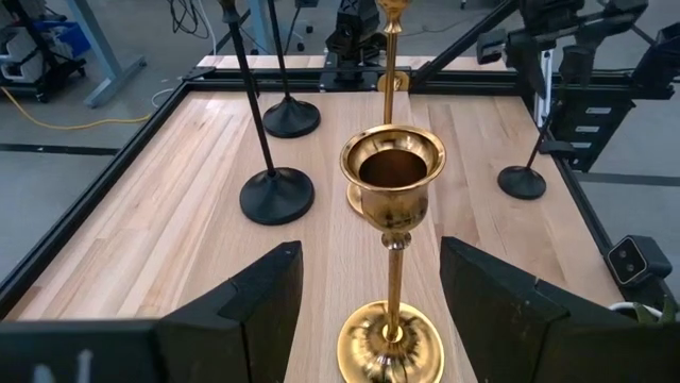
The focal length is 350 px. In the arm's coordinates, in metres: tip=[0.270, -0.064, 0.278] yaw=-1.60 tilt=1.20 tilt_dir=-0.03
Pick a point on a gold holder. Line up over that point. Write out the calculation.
Gold holder: pixel (392, 255)
Spot straight below the gripper: below the image
Gap right in the image ≈ 0.011 m
Gap up in the image ≈ 0.025 m
Image right, in the arm's axes = (cos(yaw), sin(yaw)) = (cos(-1.60), sin(-1.60)) = (-0.029, -1.000)
Image up, in the arm's axes = (-sin(yaw), cos(yaw)) = (1.000, -0.029)
Move = gap right × image right + gap up × image up = 0.011 × (-0.029, -1.000) + 0.025 × (1.000, -0.029) = (0.025, -0.012) m
New position = tip + move = (0.270, -0.064) + (0.025, -0.012) = (0.295, -0.076) m
Distance to move = √(0.025² + (-0.012)²) = 0.028 m
Already lined up (within 0.02 m)? 0.028 ≥ 0.02, so no
